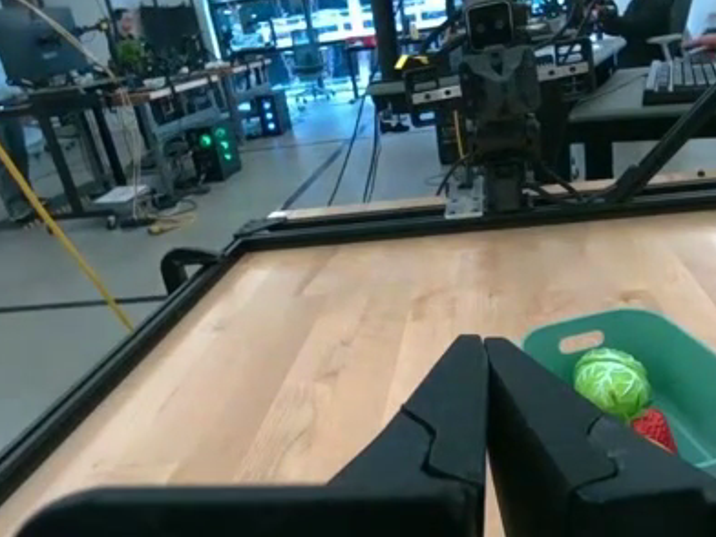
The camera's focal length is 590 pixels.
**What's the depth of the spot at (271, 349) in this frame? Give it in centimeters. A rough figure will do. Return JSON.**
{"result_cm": 57}

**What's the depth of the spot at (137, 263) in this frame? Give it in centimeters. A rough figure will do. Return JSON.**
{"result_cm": 348}

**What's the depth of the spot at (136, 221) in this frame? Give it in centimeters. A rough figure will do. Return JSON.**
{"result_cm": 420}

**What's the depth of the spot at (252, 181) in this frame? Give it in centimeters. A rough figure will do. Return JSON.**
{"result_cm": 448}

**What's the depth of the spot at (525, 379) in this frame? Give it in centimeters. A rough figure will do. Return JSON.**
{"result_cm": 8}

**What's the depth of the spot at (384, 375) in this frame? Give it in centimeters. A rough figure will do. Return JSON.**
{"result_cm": 49}

